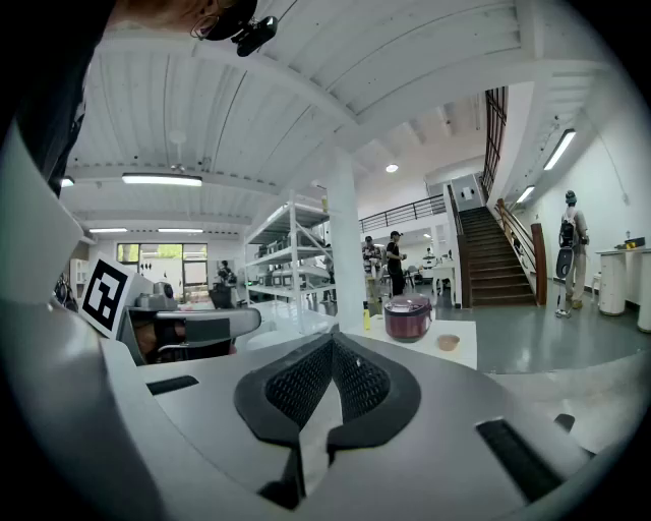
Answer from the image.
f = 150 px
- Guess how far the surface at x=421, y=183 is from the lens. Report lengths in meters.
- approximately 6.03 metres
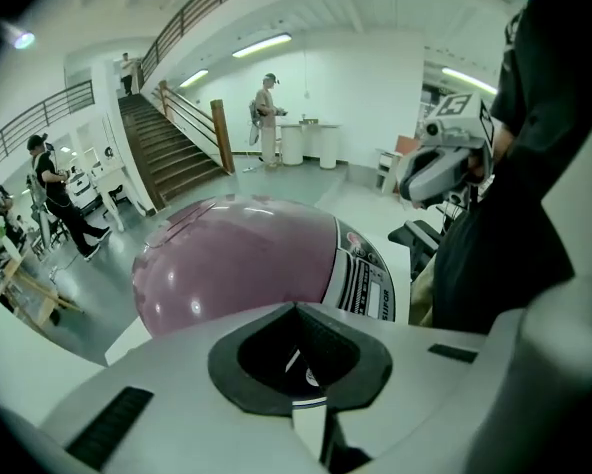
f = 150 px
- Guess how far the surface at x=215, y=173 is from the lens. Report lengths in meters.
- approximately 2.33 metres
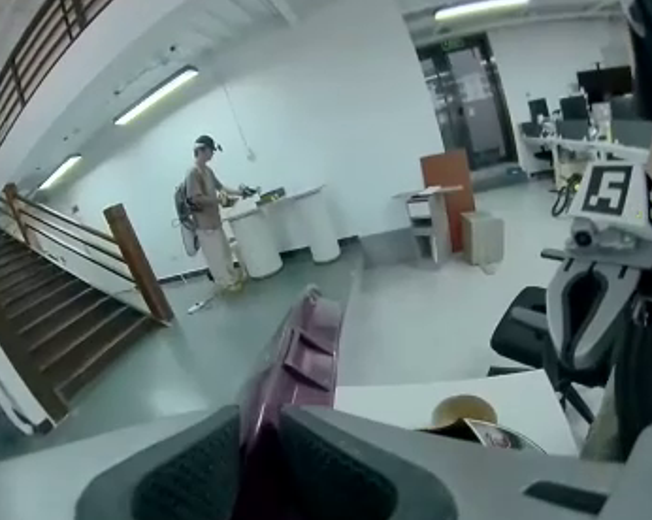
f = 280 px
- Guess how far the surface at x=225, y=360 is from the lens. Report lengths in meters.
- approximately 1.75 metres
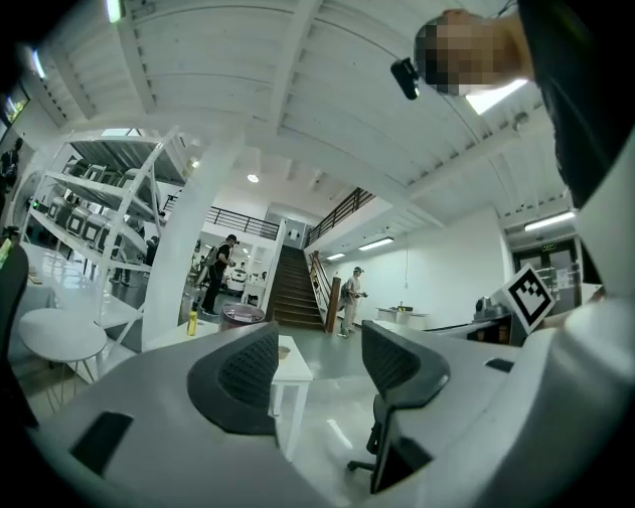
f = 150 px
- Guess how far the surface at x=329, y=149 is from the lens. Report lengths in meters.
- approximately 1.64 metres
